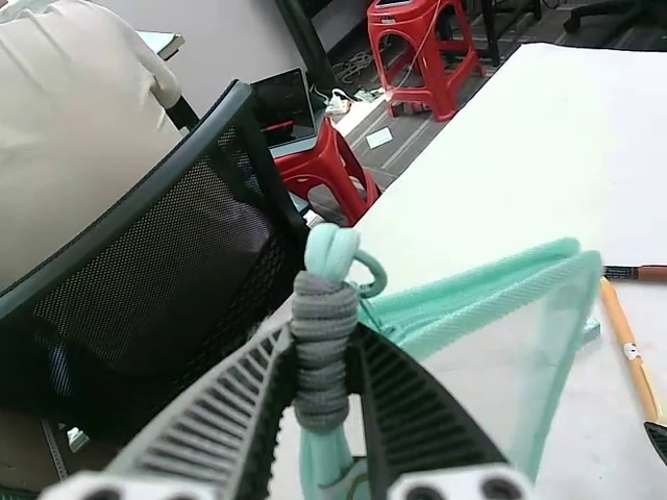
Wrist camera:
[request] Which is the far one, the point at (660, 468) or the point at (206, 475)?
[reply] the point at (660, 468)
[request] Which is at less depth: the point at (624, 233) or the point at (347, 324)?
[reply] the point at (347, 324)
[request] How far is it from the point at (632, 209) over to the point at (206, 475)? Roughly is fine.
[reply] approximately 19 in
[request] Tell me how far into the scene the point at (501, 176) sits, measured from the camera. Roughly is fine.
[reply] approximately 21 in
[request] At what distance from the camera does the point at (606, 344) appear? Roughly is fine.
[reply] approximately 15 in
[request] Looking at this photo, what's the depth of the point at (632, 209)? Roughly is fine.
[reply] approximately 17 in
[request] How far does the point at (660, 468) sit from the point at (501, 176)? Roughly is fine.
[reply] approximately 13 in
